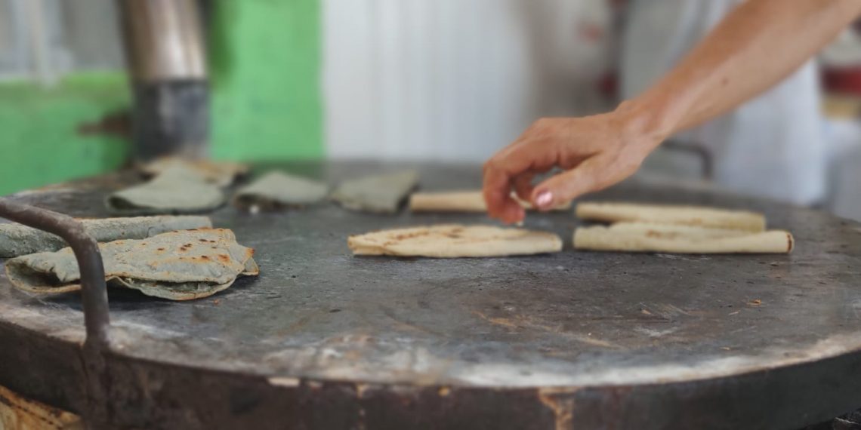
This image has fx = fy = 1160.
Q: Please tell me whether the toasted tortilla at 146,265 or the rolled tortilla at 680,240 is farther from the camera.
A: The rolled tortilla lies farther out.
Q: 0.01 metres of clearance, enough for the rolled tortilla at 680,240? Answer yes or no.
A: no
